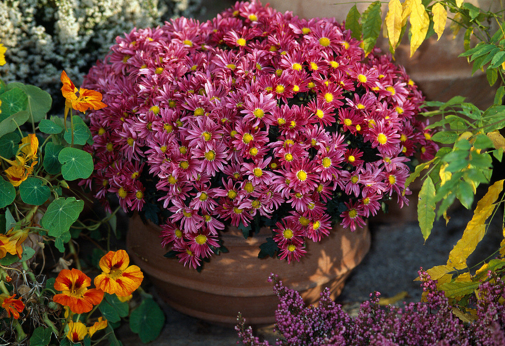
Let's figure out how wide the red-centered orange flower at (76,291) is. about 5.6cm
Straight-line distance, the terracotta pot at (245,272) to the green leaf at (426,207)? about 25.9cm
Judging by the image, how wide do you think the green leaf at (426,207) is? about 1.8cm
The orange nasturtium flower at (23,160), length end to end? about 6.3cm
How wide do my fingers need to spread to hold the round green leaf at (75,164)? about 4.5cm
